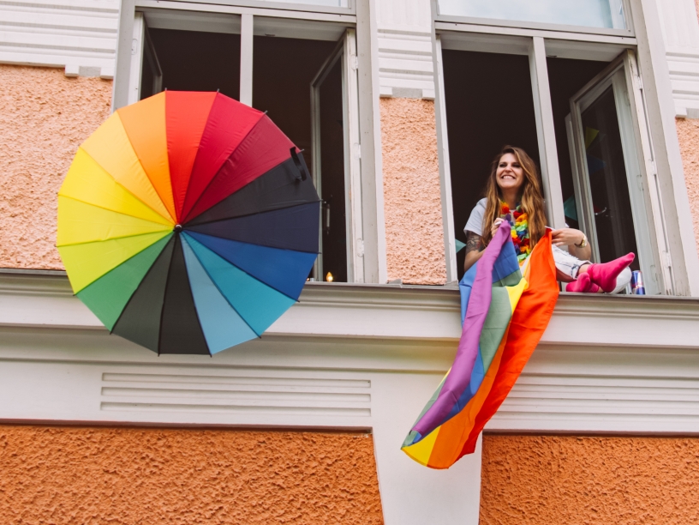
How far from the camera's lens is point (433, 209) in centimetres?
452

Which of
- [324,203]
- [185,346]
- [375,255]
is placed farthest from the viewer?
[324,203]

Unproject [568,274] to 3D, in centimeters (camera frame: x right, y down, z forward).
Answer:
(102, 6, 447)

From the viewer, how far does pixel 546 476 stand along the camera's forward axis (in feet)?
13.1

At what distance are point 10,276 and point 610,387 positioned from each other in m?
2.50

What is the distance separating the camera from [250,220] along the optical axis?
3549 millimetres

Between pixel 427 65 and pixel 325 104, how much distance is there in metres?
0.67

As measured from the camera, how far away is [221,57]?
20.5ft

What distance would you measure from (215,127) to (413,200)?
49.8 inches

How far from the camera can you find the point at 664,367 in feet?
13.8

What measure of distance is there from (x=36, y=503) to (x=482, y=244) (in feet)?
7.69

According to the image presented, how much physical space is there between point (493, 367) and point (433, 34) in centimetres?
188

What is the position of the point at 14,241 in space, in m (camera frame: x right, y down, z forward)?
(-1.40, -0.09, 4.21)

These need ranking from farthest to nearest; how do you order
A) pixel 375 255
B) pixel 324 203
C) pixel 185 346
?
pixel 324 203 → pixel 375 255 → pixel 185 346

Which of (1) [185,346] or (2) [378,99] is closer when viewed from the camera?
(1) [185,346]

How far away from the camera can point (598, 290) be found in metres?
4.34

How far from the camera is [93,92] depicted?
178 inches

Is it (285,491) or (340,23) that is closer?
(285,491)

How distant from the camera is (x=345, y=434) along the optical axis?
13.0 ft

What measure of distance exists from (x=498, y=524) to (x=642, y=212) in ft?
6.23

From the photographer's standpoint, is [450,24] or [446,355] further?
[450,24]

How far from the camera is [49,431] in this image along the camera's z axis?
3.85 metres

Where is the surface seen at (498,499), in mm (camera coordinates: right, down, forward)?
(605, 965, 3937)
